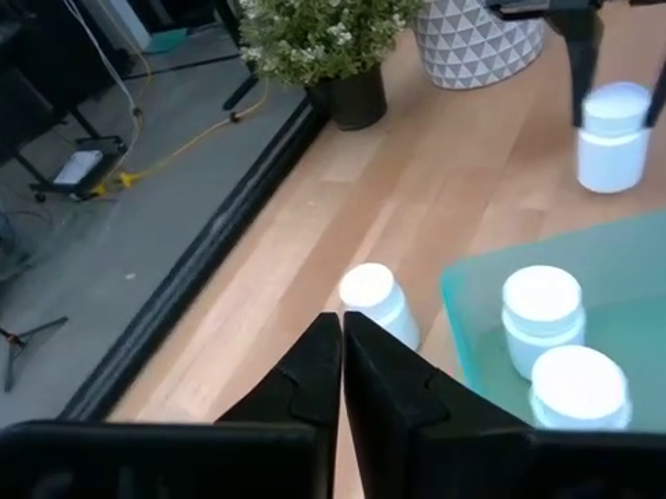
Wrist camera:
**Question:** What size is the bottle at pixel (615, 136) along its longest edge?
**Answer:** 75 millimetres

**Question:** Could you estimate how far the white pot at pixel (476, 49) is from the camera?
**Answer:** 457 millimetres

